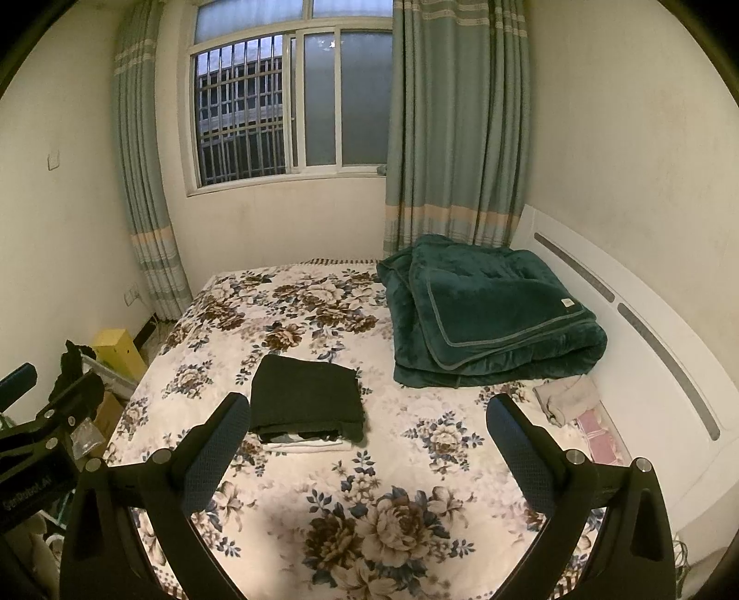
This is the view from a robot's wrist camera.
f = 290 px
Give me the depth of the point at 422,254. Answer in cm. 115.0 cm
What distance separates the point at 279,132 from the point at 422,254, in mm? 1238 mm
